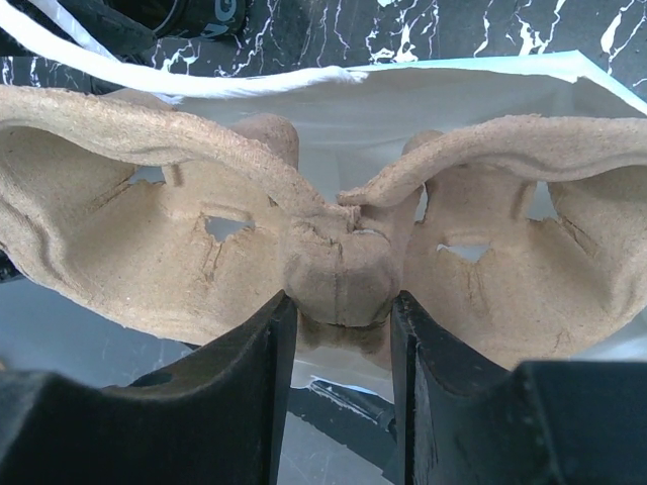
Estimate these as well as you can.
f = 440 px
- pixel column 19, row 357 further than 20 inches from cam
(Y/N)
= Y.
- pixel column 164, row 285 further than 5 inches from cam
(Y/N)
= Y.
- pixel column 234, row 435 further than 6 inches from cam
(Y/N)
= N.
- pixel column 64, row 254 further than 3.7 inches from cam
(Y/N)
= Y.
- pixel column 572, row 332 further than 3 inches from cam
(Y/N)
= Y.
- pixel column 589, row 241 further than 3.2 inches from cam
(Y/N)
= Y.
